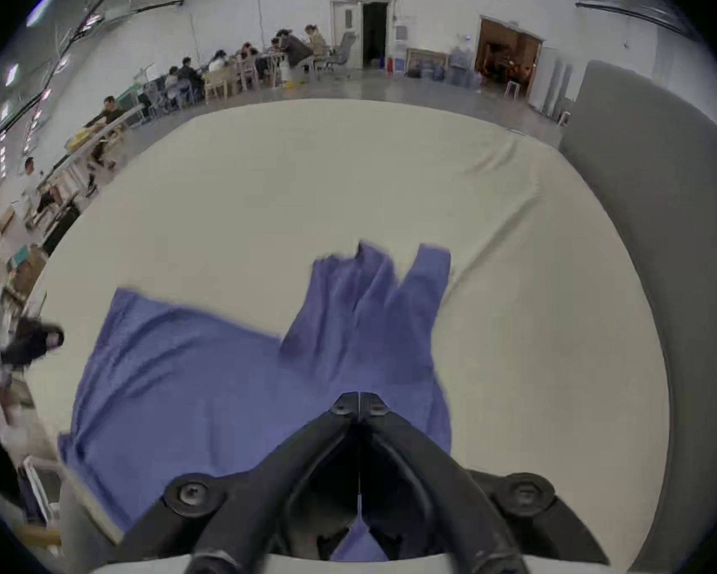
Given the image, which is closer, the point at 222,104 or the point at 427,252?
the point at 427,252

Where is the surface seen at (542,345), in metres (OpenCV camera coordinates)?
(0.253, 0.079, 0.261)

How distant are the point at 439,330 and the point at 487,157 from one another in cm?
55.6

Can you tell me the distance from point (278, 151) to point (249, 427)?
61.5 cm

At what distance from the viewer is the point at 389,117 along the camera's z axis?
0.684 m

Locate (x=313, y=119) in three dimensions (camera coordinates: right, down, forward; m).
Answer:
(-0.153, -0.568, 0.680)

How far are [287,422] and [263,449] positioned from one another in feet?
0.100

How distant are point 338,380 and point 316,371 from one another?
0.019 m

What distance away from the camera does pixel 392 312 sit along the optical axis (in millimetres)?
224

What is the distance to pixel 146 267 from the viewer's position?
0.335 meters

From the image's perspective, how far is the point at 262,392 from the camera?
17.7cm

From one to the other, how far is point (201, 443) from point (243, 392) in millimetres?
64

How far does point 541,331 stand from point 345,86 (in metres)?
4.512

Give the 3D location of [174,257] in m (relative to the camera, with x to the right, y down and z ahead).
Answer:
(-0.329, -0.054, 0.345)

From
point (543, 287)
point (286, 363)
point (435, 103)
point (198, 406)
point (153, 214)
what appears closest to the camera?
point (286, 363)

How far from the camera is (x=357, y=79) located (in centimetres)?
353.4

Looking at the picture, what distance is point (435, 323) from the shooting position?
27.3 centimetres

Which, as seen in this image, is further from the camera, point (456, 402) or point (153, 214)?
point (153, 214)

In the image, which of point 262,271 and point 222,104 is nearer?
point 262,271

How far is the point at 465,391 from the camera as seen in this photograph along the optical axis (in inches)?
9.31

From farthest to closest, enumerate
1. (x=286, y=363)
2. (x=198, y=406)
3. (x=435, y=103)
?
1. (x=435, y=103)
2. (x=198, y=406)
3. (x=286, y=363)

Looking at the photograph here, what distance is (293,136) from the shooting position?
23.56 inches

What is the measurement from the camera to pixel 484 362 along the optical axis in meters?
0.253
